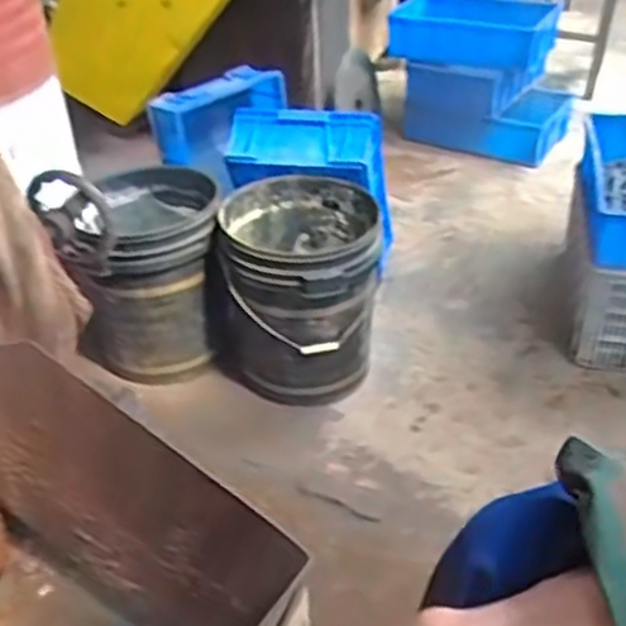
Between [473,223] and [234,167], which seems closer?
[234,167]

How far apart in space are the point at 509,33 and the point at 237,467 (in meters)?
1.730

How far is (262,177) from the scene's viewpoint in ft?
6.858

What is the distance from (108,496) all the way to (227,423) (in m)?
1.287

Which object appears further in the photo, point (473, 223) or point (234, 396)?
point (473, 223)

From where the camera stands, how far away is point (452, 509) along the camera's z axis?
165.2cm

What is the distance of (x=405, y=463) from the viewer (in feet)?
5.871

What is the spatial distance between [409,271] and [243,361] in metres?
0.662

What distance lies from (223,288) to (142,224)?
42.9cm

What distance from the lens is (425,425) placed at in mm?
1900

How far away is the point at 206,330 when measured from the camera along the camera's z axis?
193.1 cm

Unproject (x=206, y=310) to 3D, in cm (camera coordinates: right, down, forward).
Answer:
(-25.1, -0.6, 192.1)

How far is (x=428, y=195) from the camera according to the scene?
9.564ft

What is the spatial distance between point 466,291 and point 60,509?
1.804 m

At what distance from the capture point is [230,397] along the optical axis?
6.375 ft

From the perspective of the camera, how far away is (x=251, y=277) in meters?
1.731

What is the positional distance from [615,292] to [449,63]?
1227 millimetres

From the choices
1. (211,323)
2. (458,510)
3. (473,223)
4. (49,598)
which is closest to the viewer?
(49,598)

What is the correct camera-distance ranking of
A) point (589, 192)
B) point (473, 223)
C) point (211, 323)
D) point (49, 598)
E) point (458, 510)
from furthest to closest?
1. point (473, 223)
2. point (589, 192)
3. point (211, 323)
4. point (458, 510)
5. point (49, 598)

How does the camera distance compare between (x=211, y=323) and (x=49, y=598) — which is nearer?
(x=49, y=598)

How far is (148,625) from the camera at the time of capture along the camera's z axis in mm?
633

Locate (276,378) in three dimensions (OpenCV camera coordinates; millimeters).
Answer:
(-86, 153, 1910)

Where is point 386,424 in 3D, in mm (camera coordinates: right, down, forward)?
(170, 258, 1908)
